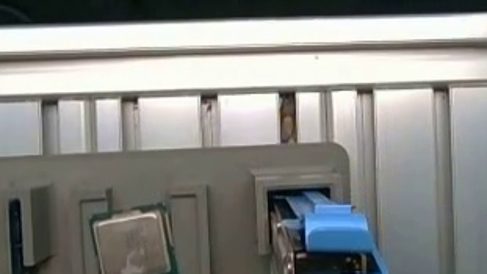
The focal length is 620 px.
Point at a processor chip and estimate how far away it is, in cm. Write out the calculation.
Position in the image: (132, 240)
Edges: (98, 255), (170, 241)
Size in the image = √((170 − 98)² + (255 − 241)²) = 73 px
Actual size ≈ 3.5 cm
Distance = focal length × actual size / size in the image = 620 × 3.5 / 73 = 29.7 cm
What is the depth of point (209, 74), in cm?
31.7
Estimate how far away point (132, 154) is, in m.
0.308
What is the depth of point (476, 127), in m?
0.325
